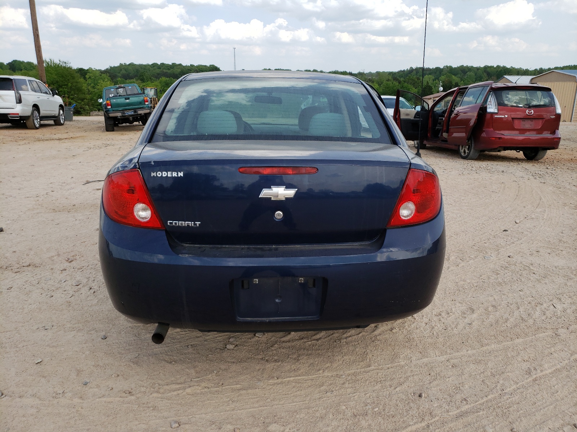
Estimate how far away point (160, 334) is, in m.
1.88
